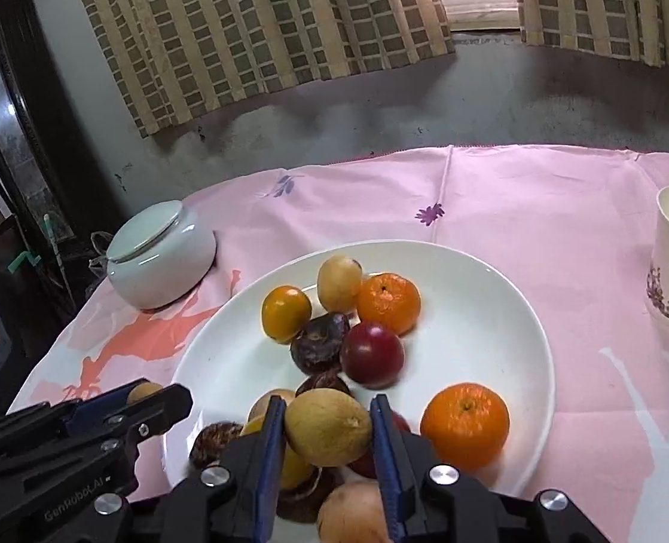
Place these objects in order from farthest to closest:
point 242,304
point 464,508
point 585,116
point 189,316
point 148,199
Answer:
point 148,199 → point 585,116 → point 189,316 → point 242,304 → point 464,508

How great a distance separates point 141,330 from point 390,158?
37.7cm

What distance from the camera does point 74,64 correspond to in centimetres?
93.6

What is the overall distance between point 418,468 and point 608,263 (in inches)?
10.56

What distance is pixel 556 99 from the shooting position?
0.688m

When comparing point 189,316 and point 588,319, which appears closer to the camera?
point 588,319

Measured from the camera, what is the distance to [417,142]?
2.936 feet

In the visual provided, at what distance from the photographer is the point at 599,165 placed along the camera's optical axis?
1.096 ft

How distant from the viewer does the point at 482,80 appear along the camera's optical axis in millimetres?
730

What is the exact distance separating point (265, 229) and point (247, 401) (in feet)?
0.746

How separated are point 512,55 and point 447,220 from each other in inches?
25.01

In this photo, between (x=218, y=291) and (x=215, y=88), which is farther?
(x=215, y=88)

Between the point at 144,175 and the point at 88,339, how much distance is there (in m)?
1.014

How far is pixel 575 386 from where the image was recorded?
184 millimetres

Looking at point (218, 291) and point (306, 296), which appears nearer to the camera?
point (306, 296)

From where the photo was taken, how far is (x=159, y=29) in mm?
739

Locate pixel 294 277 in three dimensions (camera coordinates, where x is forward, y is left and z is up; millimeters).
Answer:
(312, 34, -5)

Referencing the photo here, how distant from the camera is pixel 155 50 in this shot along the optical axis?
2.491 ft

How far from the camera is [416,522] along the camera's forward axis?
60mm

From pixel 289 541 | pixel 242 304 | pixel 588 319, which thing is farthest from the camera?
pixel 242 304

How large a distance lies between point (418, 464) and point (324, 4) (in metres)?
0.761

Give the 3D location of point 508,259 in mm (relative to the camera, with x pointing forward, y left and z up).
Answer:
(278, -142, 13)

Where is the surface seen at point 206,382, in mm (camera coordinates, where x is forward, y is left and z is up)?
(261, 98, -83)
